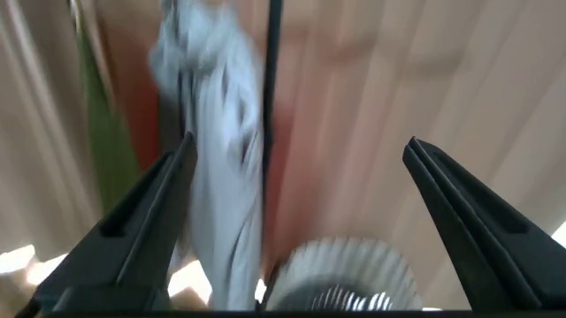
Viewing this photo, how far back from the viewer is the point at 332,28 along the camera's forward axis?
1.891 feet

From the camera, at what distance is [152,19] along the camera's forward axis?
542mm

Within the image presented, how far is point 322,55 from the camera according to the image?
1.999 feet

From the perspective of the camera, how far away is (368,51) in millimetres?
609

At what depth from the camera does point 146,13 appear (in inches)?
20.99

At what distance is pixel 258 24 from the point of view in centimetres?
56.9

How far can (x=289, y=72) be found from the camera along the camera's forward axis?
0.630m

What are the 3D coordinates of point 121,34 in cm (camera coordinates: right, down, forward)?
(-30.4, -23.6, 54.8)

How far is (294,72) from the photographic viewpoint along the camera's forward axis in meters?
0.631

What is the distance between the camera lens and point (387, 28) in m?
0.582
